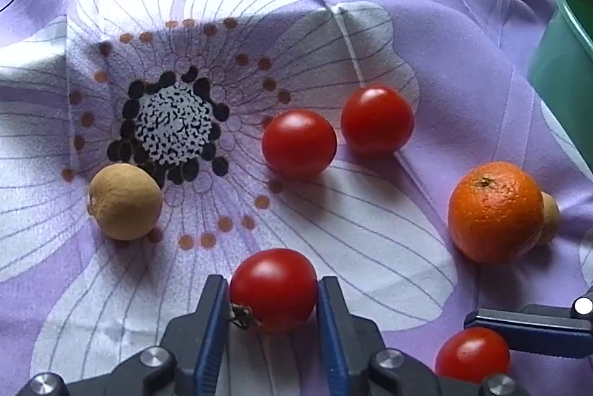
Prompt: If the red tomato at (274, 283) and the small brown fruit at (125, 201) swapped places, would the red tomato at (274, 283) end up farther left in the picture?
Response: Yes

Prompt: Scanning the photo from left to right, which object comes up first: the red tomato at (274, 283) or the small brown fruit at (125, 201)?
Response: The small brown fruit

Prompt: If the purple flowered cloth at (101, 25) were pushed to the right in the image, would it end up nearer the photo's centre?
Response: Yes

